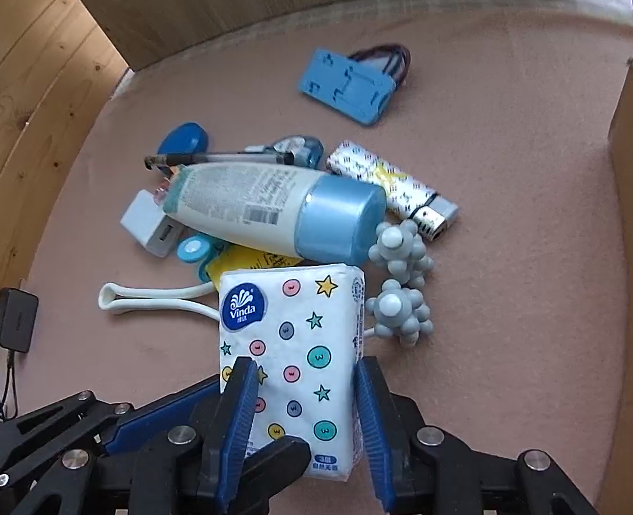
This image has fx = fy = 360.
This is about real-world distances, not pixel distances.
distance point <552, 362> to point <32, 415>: 219mm
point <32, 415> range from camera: 94mm
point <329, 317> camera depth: 99mm
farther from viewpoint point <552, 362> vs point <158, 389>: Point <158, 389>
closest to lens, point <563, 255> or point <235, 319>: Point <235, 319>
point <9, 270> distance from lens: 326mm
